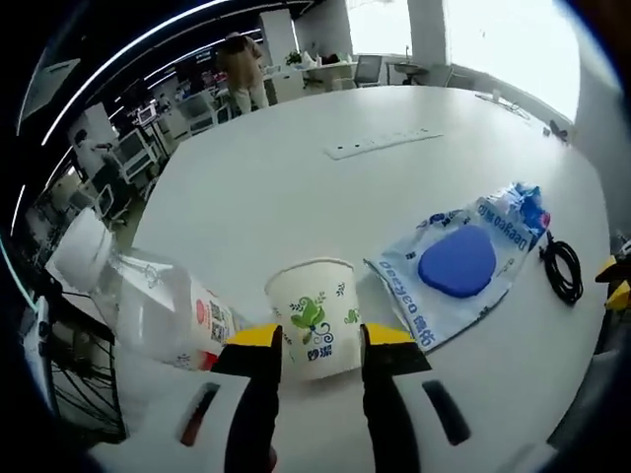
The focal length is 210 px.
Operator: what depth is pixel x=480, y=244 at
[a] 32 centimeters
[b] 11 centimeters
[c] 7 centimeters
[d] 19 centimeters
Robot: d
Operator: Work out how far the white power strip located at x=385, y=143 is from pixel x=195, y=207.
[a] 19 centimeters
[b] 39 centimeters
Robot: b
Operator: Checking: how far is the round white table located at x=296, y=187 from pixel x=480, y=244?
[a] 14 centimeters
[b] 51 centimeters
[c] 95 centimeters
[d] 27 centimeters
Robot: d
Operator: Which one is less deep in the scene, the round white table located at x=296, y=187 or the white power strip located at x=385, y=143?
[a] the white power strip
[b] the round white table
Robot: b
